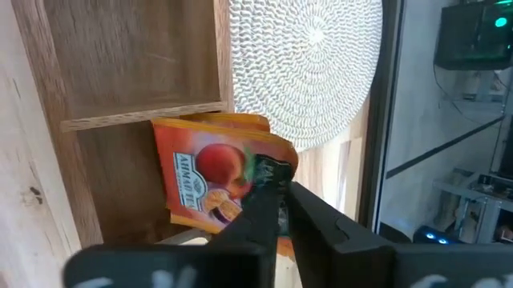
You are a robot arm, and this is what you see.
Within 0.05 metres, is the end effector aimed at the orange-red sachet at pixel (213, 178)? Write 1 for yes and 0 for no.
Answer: 1
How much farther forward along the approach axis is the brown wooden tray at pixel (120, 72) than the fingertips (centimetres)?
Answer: 4.9 centimetres
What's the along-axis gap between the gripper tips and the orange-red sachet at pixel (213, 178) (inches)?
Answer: 0.6 inches
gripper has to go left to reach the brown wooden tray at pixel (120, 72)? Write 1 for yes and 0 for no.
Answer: 1
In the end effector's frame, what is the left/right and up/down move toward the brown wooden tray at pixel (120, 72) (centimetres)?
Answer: left: 8.5 centimetres, up: 4.4 centimetres
